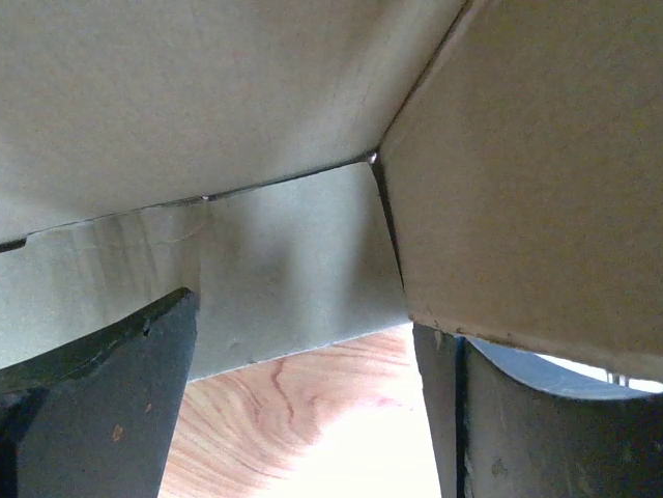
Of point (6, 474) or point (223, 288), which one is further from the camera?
point (223, 288)

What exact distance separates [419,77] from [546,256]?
5.3 cm

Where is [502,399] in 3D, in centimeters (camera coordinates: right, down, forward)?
(2.8, 2.5, 7.4)

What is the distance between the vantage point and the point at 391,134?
0.128 m

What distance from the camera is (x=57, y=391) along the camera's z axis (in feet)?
0.233

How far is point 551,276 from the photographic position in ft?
0.229

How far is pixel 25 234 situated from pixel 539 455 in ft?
0.482

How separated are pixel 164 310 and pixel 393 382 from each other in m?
0.087

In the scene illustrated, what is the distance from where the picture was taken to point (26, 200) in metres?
0.111

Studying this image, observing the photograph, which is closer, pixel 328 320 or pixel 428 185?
pixel 428 185

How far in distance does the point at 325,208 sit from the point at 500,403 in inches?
3.46

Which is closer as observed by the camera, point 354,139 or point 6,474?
point 6,474

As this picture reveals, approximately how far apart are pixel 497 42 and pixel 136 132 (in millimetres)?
73

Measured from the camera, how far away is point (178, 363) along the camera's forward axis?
0.423 ft

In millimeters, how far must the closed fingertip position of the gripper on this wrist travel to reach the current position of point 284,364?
27

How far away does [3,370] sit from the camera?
82mm

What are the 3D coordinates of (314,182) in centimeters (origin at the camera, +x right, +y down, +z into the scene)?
(-0.6, -2.2, 14.7)

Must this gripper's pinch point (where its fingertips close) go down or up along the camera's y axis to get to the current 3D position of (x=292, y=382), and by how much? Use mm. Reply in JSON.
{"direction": "down", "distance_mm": 31}

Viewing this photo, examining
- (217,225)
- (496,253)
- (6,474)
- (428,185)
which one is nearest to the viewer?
(6,474)

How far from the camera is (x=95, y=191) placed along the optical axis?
0.118m

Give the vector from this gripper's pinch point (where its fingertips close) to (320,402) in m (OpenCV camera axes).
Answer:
(0.006, 0.038, 0.011)

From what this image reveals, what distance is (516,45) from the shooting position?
6.8 centimetres

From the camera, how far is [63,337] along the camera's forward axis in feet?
0.465

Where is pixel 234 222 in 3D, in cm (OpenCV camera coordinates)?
(-3.2, -0.9, 14.6)

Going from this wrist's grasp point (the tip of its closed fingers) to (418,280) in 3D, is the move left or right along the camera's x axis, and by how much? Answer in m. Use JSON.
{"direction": "right", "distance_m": 0.035}

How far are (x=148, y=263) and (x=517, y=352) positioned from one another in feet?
0.371

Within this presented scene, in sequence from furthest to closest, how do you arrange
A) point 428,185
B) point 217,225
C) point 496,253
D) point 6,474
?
1. point 217,225
2. point 428,185
3. point 496,253
4. point 6,474
